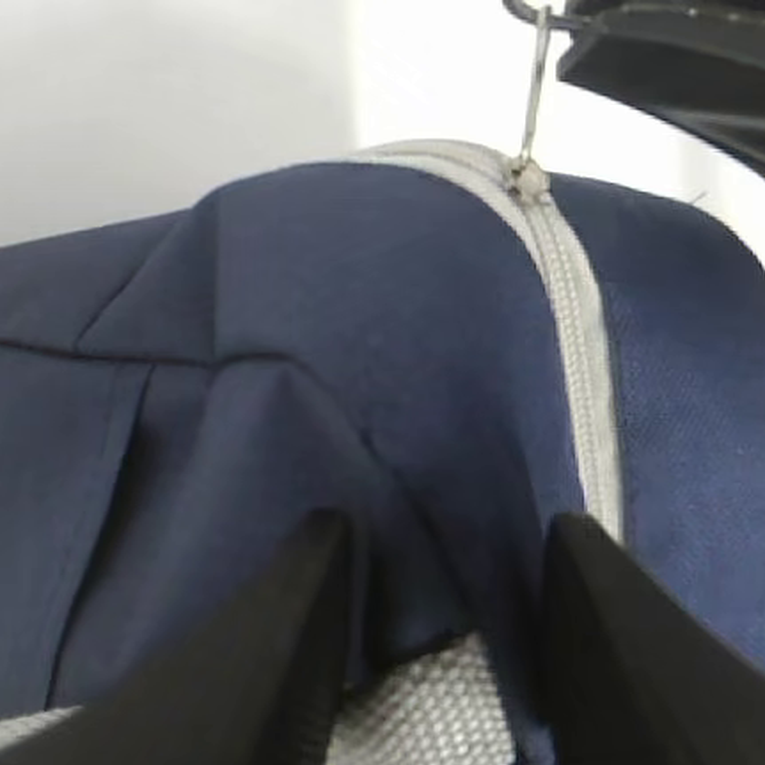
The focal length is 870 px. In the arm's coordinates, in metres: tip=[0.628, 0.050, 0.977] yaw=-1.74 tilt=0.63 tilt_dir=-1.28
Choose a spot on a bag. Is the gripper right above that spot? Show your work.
Bag: at (453, 355)
Going straight down, the gripper lands at: (460, 654)
Gap right in the image ≈ 0.001 m
Gap up in the image ≈ 0.041 m
Image right, in the arm's axes = (cos(yaw), sin(yaw)) = (cos(-1.74), sin(-1.74)) = (-0.168, -0.986)
Image up, in the arm's axes = (-sin(yaw), cos(yaw)) = (0.986, -0.168)
Move = gap right * image right + gap up * image up = 0.001 * (-0.168, -0.986) + 0.041 * (0.986, -0.168) = (0.040, -0.008) m
New position = tip + move = (0.628, 0.050) + (0.040, -0.008) = (0.668, 0.042) m
Length of the move = sqrt(0.040^2 + (-0.008)^2) = 0.041 m
Lined up (within 0.02 m)? 0.041 >= 0.02, so no
